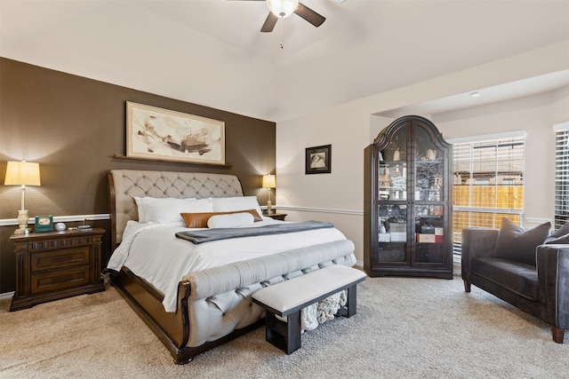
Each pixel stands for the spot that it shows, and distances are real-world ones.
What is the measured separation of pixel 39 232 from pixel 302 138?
4.04 m

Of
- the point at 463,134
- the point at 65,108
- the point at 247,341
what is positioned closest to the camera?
the point at 247,341

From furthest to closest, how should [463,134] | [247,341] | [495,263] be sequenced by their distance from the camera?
[463,134]
[495,263]
[247,341]

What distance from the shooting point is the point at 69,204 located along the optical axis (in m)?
3.36

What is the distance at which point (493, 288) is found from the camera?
2727 mm

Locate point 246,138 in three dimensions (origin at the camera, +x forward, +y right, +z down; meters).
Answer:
(5.21, -0.74, -0.99)

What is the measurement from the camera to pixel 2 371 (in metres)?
1.80

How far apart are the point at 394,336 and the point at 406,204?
2050 mm

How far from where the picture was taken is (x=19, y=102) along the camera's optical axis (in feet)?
9.97

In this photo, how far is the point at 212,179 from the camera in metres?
4.52

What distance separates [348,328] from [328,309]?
28 cm

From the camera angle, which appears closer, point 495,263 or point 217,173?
point 495,263

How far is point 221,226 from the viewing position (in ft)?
10.2

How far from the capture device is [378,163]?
3828mm

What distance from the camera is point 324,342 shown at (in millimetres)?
2150

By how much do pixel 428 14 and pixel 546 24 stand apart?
106 cm

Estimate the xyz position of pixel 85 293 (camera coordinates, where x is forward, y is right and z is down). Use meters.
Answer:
(3.07, -2.28, 1.20)

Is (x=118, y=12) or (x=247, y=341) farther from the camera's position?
(x=118, y=12)

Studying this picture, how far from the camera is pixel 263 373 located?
179 centimetres

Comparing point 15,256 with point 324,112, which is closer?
point 15,256

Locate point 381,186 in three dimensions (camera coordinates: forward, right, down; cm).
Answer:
(391, 142, -4)

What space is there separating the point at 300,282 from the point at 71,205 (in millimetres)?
3110

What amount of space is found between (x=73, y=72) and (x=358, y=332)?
14.3 feet
